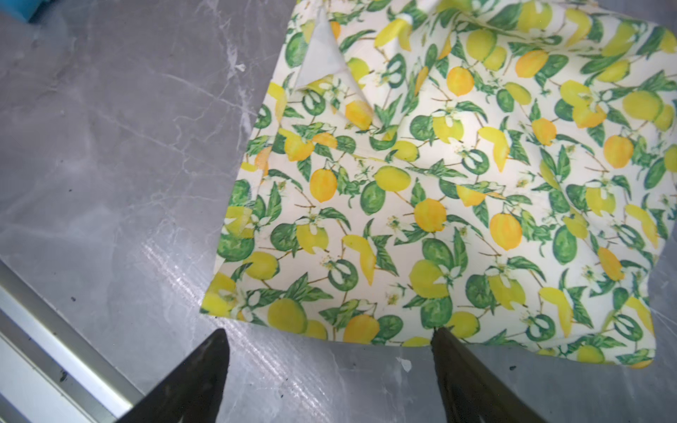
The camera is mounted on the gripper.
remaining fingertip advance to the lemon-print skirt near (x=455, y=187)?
3.9 inches along the approach axis.
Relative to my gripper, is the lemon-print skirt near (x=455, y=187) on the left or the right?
Right.
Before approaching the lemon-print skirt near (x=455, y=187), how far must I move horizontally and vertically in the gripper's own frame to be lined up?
It's 3.5 inches right and 0.9 inches up.
